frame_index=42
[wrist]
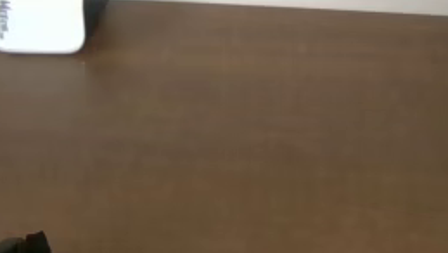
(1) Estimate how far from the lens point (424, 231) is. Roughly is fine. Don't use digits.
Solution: Three hundred thirty-four millimetres.
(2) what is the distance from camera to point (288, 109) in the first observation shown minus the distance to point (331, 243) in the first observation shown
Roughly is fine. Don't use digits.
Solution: One hundred eighteen millimetres.
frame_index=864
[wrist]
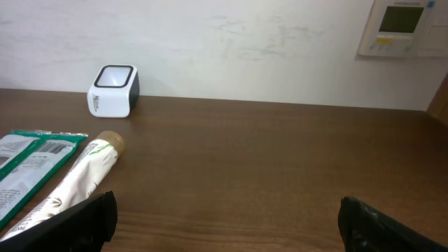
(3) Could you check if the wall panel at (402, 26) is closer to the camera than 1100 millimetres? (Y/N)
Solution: Y.
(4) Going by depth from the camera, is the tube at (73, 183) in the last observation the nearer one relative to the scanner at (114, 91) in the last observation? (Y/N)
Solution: Y.
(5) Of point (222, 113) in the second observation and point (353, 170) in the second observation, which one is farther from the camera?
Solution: Point (222, 113) in the second observation.
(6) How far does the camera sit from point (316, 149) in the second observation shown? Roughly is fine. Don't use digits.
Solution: Four hundred thirty-eight millimetres.
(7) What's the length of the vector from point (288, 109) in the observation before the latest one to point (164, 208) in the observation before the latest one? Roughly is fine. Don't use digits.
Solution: One hundred thirty-seven millimetres.
